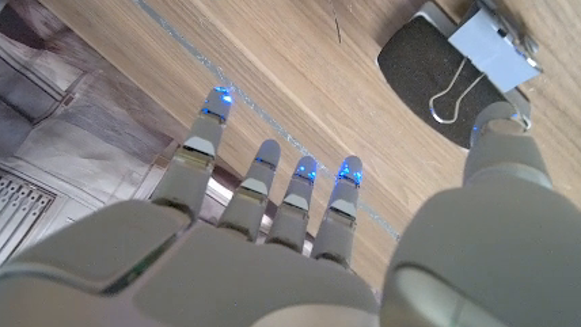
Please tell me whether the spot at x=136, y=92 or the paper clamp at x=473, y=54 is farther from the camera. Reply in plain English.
Comparing the paper clamp at x=473, y=54 and the spot at x=136, y=92, the more distant object is the spot at x=136, y=92.
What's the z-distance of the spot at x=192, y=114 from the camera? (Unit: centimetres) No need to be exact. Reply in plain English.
The estimated depth of the spot at x=192, y=114 from the camera is 57 centimetres.
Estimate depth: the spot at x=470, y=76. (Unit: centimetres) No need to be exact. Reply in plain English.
Looking through the camera, the spot at x=470, y=76 is about 19 centimetres away.
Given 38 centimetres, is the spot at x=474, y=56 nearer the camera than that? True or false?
True.
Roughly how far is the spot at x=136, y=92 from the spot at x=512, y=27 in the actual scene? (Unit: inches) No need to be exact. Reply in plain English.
distance from the spot at x=136, y=92 to the spot at x=512, y=27 is roughly 24 inches
